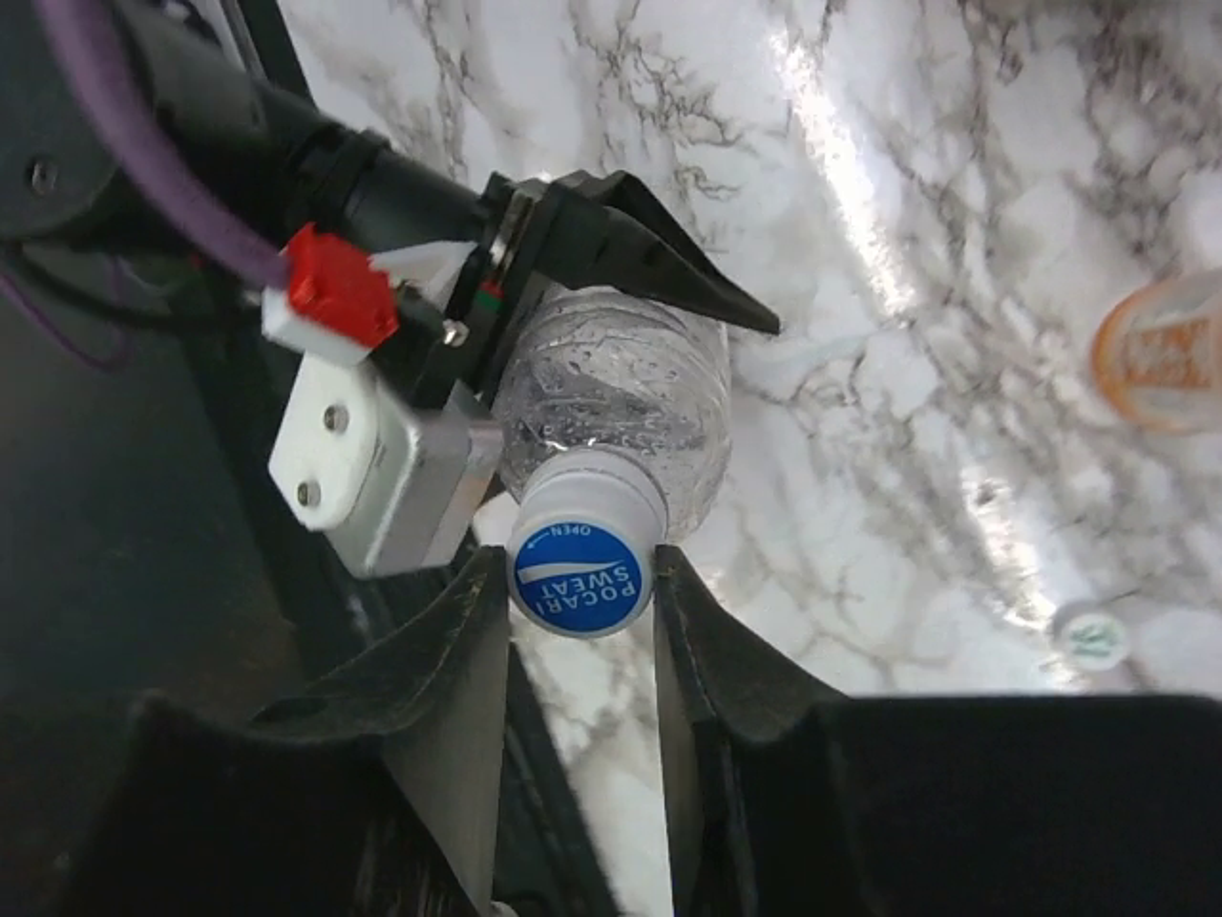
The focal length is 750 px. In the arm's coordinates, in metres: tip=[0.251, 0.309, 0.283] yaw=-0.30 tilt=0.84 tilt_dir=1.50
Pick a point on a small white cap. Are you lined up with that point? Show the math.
Small white cap: at (592, 520)
Going straight down, the gripper lands at: (585, 561)
Gap right in the picture ≈ 0.005 m
Gap up in the picture ≈ 0.010 m
Picture right, in the arm's axes = (cos(yaw), sin(yaw)) = (cos(-0.30), sin(-0.30)) = (0.955, -0.296)
Picture up, in the arm's axes = (-sin(yaw), cos(yaw)) = (0.296, 0.955)
Move = gap right × picture right + gap up × picture up = 0.005 × (0.955, -0.296) + 0.010 × (0.296, 0.955) = (0.008, 0.008) m
Target = tip + move = (0.251, 0.309) + (0.008, 0.008) = (0.259, 0.317) m
Length of the move = √(0.008² + 0.008²) = 0.011 m
Lined up (within 0.02 m)? 0.011 < 0.02, so yes
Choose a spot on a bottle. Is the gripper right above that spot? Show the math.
Bottle: at (613, 400)
Going straight down, the gripper lands at: (585, 561)
Gap right in the picture ≈ -0.005 m, ignoring height (the point only appears right of the landing spot because of the viewpoint)
Gap up in the picture ≈ 0.033 m
Picture right, in the arm's axes = (cos(yaw), sin(yaw)) = (cos(-0.30), sin(-0.30)) = (0.955, -0.296)
Picture up, in the arm's axes = (-sin(yaw), cos(yaw)) = (0.296, 0.955)
Move = gap right × picture right + gap up × picture up = -0.005 × (0.955, -0.296) + 0.033 × (0.296, 0.955) = (0.005, 0.033) m
Target = tip + move = (0.251, 0.309) + (0.005, 0.033) = (0.256, 0.342) m
Length of the move = √(0.005² + 0.033²) = 0.033 m
Lined up (within 0.02 m)? 0.033 ≥ 0.02, so no
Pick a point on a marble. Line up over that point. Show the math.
Marble: at (940, 180)
Going straight down, the gripper lands at: (585, 561)
Gap right in the picture ≈ 0.107 m
Gap up in the picture ≈ 0.143 m
Picture right, in the arm's axes = (cos(yaw), sin(yaw)) = (cos(-0.30), sin(-0.30)) = (0.955, -0.296)
Picture up, in the arm's axes = (-sin(yaw), cos(yaw)) = (0.296, 0.955)
Move = gap right × picture right + gap up × picture up = 0.107 × (0.955, -0.296) + 0.143 × (0.296, 0.955) = (0.145, 0.105) m
Target = tip + move = (0.251, 0.309) + (0.145, 0.105) = (0.396, 0.414) m
Length of the move = √(0.145² + 0.105²) = 0.179 m
Lined up before the move (within 0.02 m)? 0.179 ≥ 0.02, so no
